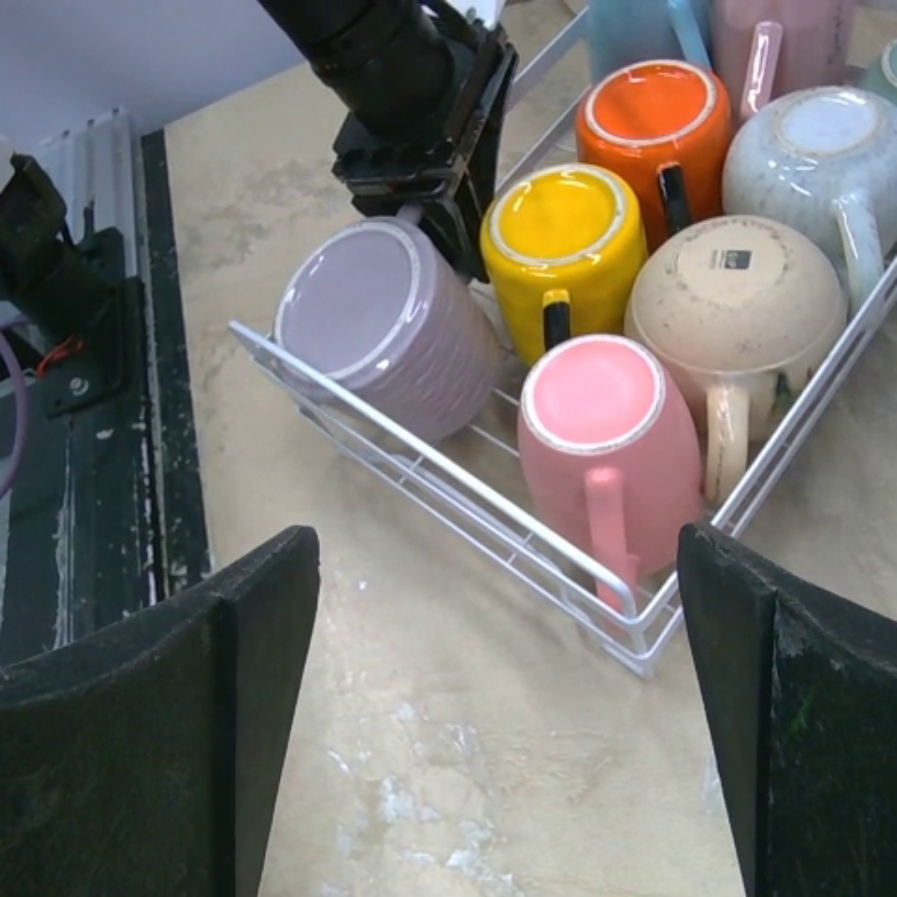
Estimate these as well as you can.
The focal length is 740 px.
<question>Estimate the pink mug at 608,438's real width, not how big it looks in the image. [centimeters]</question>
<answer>It's about 7.2 centimeters across.</answer>
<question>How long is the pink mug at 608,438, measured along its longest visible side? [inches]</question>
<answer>I'd put the pink mug at 608,438 at 4.2 inches.</answer>
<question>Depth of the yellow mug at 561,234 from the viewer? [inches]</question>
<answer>It's roughly 14.4 inches from the lens.</answer>
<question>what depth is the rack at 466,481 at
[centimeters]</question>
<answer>29.8 centimeters, roughly.</answer>
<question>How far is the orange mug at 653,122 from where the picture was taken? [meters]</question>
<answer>I'd estimate 0.387 meters.</answer>
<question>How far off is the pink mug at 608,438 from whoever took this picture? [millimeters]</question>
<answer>About 282 millimeters from the camera.</answer>
